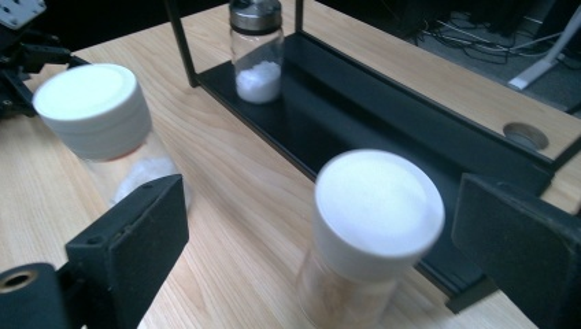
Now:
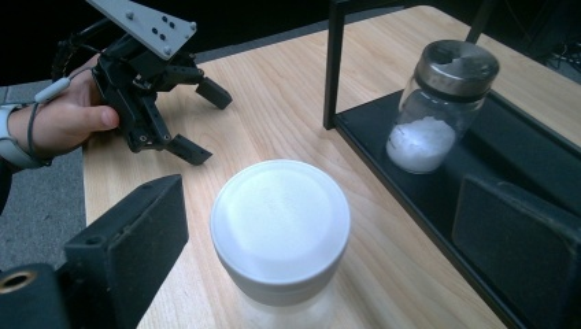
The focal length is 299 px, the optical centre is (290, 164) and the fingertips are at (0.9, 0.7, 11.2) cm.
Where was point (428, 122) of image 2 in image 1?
[262, 65]
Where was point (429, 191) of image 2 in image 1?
[271, 115]
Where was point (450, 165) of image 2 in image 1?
[286, 94]
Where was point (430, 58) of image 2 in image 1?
[234, 7]
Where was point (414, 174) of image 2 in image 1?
[259, 105]
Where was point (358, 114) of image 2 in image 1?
[215, 71]
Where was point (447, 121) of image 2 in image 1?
[275, 61]
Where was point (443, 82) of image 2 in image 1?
[248, 23]
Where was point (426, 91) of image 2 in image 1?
[241, 33]
